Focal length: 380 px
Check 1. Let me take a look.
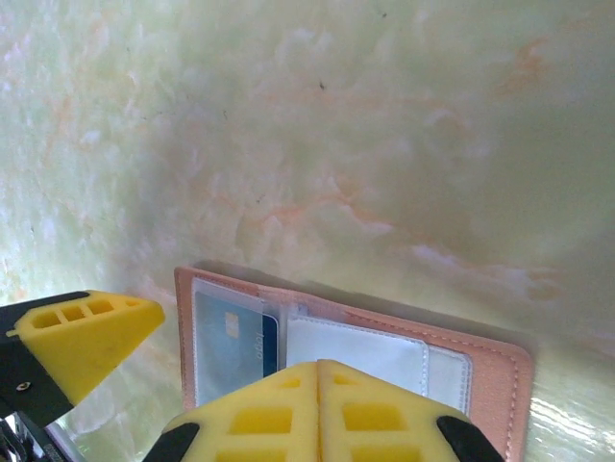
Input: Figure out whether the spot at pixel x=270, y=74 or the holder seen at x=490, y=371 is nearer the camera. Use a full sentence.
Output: Looking at the holder seen at x=490, y=371 and the spot at pixel x=270, y=74, what sits nearer the lens is the holder seen at x=490, y=371.
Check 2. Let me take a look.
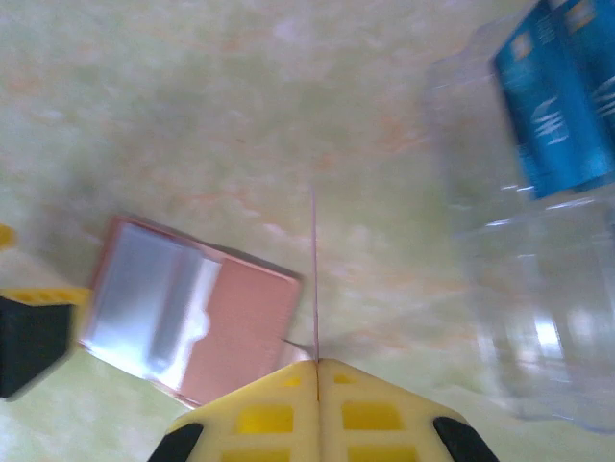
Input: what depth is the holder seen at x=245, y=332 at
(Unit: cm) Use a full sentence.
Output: From the lens, the holder seen at x=245, y=332 is about 25.4 cm away.
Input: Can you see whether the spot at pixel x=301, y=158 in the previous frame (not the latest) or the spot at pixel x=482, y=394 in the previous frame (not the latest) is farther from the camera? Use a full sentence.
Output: Of the spot at pixel x=301, y=158 in the previous frame (not the latest) and the spot at pixel x=482, y=394 in the previous frame (not the latest), the one farther from the camera is the spot at pixel x=301, y=158 in the previous frame (not the latest).
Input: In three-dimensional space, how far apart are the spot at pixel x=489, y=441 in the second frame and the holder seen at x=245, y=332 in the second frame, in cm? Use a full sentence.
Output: The holder seen at x=245, y=332 in the second frame lies at a distance from the spot at pixel x=489, y=441 in the second frame of about 16.2 cm.
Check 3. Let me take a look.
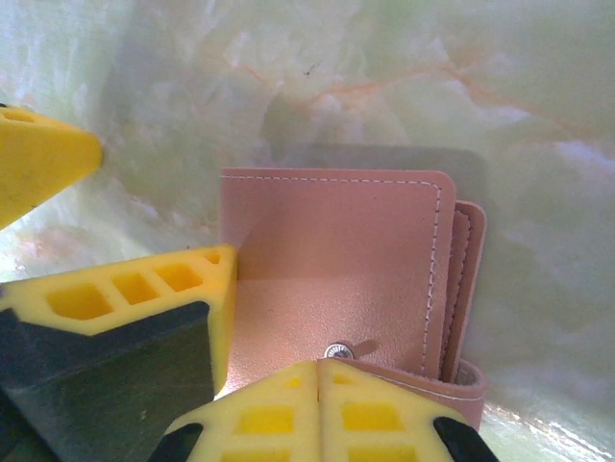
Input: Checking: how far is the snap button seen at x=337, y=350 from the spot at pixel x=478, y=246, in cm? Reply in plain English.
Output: Straight-line distance, the snap button seen at x=337, y=350 to the spot at pixel x=478, y=246: 4.8 cm.
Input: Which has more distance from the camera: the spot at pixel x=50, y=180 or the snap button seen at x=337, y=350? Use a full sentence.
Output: Checking the snap button seen at x=337, y=350 against the spot at pixel x=50, y=180, the farther from the camera turns out to be the spot at pixel x=50, y=180.
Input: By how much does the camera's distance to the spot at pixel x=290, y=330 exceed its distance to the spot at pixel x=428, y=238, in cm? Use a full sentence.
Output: The depth offset of the spot at pixel x=290, y=330 relative to the spot at pixel x=428, y=238 is 2.1 cm.
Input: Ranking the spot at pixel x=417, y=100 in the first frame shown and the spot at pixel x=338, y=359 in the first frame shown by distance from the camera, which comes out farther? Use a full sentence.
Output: Of the spot at pixel x=417, y=100 in the first frame shown and the spot at pixel x=338, y=359 in the first frame shown, the one farther from the camera is the spot at pixel x=338, y=359 in the first frame shown.
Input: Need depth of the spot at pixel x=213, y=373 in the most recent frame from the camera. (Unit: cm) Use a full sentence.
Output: From where the picture was taken, the spot at pixel x=213, y=373 in the most recent frame is about 9.5 cm away.
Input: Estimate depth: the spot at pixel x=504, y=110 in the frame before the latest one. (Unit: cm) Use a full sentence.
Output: The distance from the camera to the spot at pixel x=504, y=110 in the frame before the latest one is 21.0 cm.
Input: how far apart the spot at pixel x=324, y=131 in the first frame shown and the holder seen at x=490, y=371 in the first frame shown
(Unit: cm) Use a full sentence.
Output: The actual distance between the spot at pixel x=324, y=131 in the first frame shown and the holder seen at x=490, y=371 in the first frame shown is close to 9.6 cm.
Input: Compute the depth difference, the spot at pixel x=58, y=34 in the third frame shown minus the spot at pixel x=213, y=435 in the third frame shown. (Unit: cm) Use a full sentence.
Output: The depth gap between the spot at pixel x=213, y=435 in the third frame shown and the farther spot at pixel x=58, y=34 in the third frame shown is 11.3 cm.
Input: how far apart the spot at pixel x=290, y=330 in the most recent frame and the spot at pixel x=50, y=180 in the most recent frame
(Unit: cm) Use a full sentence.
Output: A straight line from the spot at pixel x=290, y=330 in the most recent frame to the spot at pixel x=50, y=180 in the most recent frame would be 12.2 cm long.
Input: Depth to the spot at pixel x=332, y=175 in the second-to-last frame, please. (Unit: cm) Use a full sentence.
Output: The camera depth at the spot at pixel x=332, y=175 in the second-to-last frame is 25.5 cm.
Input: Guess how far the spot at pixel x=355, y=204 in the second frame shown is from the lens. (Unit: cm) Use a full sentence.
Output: The camera sees the spot at pixel x=355, y=204 in the second frame shown at a depth of 24.9 cm.
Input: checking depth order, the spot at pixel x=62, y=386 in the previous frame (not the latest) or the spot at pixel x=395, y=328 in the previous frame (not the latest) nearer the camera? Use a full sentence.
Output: Of the spot at pixel x=62, y=386 in the previous frame (not the latest) and the spot at pixel x=395, y=328 in the previous frame (not the latest), the lower depth value goes to the spot at pixel x=395, y=328 in the previous frame (not the latest).
